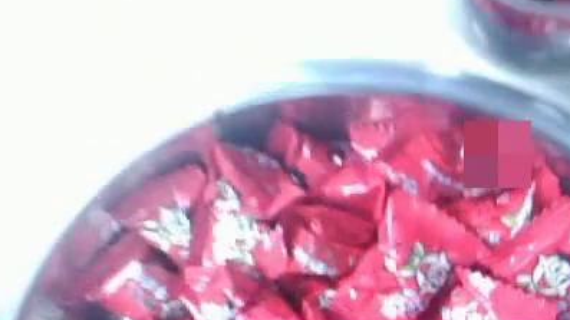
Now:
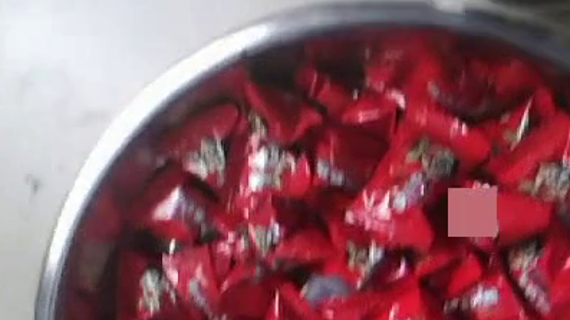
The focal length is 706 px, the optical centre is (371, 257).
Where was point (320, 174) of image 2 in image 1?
[299, 259]
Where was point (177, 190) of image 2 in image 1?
[133, 261]
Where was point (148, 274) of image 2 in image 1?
out of view
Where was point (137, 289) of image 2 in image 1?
out of view
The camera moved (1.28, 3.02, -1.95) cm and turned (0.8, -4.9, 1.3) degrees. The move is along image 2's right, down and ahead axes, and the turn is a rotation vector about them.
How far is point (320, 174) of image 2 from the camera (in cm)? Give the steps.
Match in image 1: (299, 259)
Lens distortion: small
Corrected for the turn = (299, 259) rotated by (-0.8, 4.9, -1.3) degrees = (360, 270)
Disparity in y = 270 − 174 = 96 px
Pixels from centre = 270 − 257 = 13 px
Depth = (focal length × move down − pixels from centre × move ahead) / disparity = (706 × 3.02 − 13 × (-1.95)) / 96 = (2132.12 − (-25.35)) / 96 = 2157.47 / 96 = 22.5 cm
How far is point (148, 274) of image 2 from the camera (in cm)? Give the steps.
Match in image 1: out of view, so can't triangulate
Depth by eye ≈ 25.0 cm
